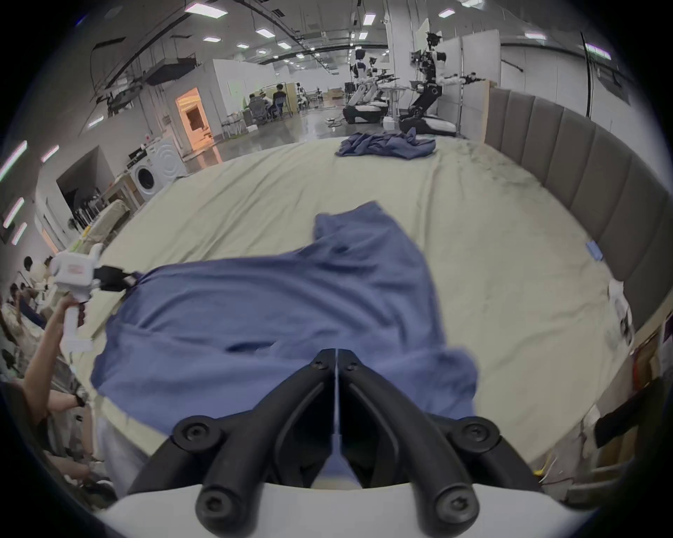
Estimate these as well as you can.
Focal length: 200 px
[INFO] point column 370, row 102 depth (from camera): 319 centimeters
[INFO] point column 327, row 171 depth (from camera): 53 centimeters
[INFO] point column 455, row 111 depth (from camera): 218 centimeters
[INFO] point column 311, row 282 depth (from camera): 27 centimeters
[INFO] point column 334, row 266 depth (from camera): 28 centimeters
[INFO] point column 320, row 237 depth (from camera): 32 centimeters
